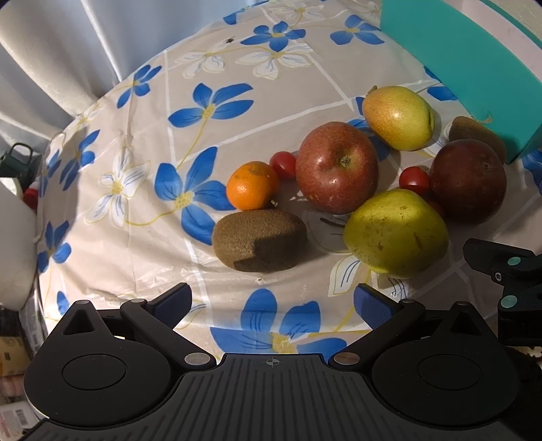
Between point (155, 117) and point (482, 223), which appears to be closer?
point (482, 223)

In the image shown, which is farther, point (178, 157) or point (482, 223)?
point (178, 157)

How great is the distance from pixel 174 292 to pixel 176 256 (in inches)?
4.05

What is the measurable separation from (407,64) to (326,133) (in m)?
0.22

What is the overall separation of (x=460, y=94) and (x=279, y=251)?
287 millimetres

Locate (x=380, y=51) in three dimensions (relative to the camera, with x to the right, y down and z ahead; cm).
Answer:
(15.2, -24.0, 26.8)

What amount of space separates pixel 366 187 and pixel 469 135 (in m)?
0.13

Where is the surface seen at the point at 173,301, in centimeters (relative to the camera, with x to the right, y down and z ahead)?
(-4.9, 3.9, 11.7)

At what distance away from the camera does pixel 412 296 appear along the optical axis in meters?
0.17

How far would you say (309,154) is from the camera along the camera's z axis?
0.562 feet

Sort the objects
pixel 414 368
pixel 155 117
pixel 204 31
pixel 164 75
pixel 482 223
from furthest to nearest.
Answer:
1. pixel 204 31
2. pixel 164 75
3. pixel 155 117
4. pixel 482 223
5. pixel 414 368

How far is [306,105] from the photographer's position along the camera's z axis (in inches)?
9.90

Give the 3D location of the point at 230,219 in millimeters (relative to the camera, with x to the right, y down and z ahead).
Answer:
(-30, -4, 185)

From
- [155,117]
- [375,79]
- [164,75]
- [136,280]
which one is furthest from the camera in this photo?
[164,75]

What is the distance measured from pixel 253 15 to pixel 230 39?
0.09m

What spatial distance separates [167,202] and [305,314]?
6.64 inches

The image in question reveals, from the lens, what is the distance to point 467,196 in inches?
5.77

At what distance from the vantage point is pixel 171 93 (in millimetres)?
307

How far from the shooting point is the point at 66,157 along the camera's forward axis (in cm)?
32.3

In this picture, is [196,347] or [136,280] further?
[136,280]

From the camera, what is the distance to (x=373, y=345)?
65 millimetres

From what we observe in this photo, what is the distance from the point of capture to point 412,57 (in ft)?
0.84

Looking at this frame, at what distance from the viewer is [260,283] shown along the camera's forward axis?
0.20 m
